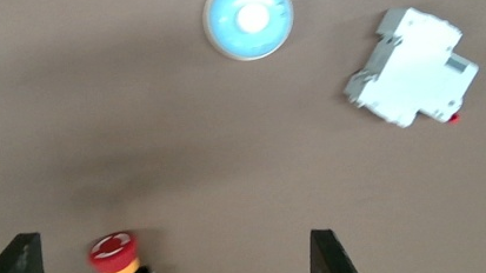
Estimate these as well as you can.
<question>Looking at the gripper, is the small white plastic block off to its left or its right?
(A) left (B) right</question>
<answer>B</answer>
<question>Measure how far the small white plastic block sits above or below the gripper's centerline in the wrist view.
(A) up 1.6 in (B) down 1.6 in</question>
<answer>A</answer>
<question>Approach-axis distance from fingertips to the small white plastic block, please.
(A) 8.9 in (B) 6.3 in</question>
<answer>B</answer>
